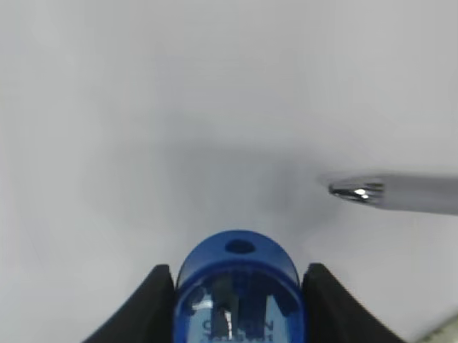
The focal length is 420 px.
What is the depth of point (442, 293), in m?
0.155
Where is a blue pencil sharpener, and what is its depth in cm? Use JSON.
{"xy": [240, 319], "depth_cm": 9.8}
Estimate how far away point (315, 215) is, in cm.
14.4
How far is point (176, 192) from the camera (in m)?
0.141
